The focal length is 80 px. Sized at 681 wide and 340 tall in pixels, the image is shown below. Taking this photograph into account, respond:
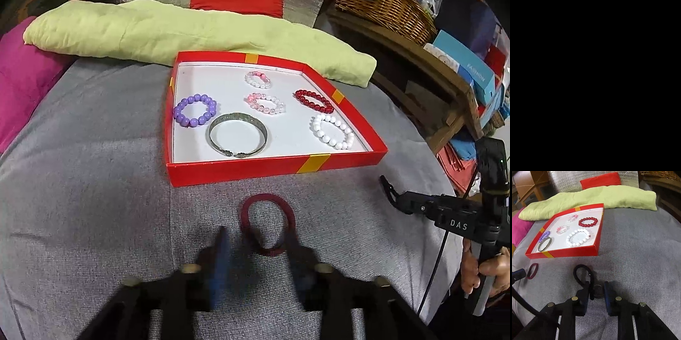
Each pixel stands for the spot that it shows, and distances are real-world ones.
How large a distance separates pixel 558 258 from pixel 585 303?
0.146 metres

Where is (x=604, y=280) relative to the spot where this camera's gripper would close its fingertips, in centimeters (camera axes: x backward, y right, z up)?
(-0.5, 1.4, 0.6)

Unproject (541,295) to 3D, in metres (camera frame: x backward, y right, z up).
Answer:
(-0.129, -0.125, -0.087)

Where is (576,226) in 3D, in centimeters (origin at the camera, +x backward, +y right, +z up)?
(-24.9, -6.6, 9.9)

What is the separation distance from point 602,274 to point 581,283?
0.133 feet

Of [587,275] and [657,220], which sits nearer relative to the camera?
[587,275]

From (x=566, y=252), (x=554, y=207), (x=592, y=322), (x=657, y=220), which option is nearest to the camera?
(x=592, y=322)

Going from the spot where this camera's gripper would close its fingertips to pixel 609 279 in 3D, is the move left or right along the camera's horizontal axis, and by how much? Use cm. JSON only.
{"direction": "right", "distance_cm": 2.3}

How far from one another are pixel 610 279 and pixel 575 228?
0.189 m

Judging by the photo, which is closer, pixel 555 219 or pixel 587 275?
pixel 587 275

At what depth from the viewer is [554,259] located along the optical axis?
183 millimetres

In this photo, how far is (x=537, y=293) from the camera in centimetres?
13.5

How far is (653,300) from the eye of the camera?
91 millimetres

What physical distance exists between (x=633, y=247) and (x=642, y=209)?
288 mm

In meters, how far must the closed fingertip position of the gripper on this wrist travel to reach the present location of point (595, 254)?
0.061

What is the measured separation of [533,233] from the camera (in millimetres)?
357

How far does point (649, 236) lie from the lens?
0.585 feet

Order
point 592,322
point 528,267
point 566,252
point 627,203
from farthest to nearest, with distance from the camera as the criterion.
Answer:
point 627,203
point 528,267
point 566,252
point 592,322

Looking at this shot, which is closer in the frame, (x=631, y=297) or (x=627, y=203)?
(x=631, y=297)

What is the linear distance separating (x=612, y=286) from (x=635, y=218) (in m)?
0.251

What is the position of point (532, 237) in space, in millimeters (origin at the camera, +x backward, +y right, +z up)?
(-326, -349, 108)

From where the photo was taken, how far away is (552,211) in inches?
13.48

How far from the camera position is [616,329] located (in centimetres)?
7.7

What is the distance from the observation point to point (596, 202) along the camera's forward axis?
1.033 ft

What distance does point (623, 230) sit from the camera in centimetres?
20.4

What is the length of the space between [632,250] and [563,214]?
367 mm

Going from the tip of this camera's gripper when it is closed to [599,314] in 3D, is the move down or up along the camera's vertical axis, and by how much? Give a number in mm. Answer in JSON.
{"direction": "down", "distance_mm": 41}
